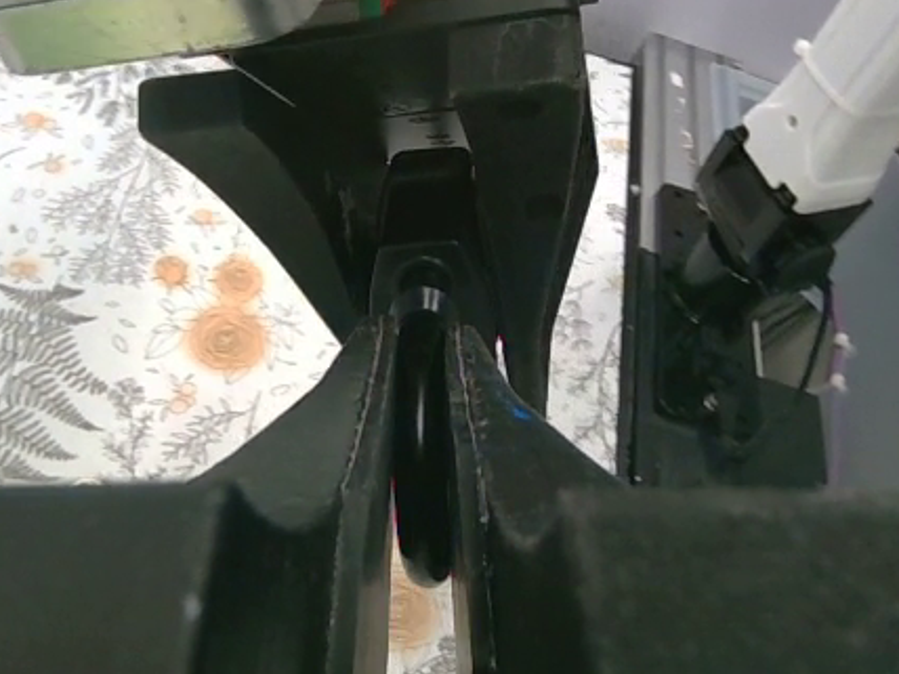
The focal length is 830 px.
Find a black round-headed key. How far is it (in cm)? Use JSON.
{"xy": [423, 456], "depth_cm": 12.1}
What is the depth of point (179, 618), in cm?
3.5
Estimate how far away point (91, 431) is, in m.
0.415
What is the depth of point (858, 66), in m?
0.383
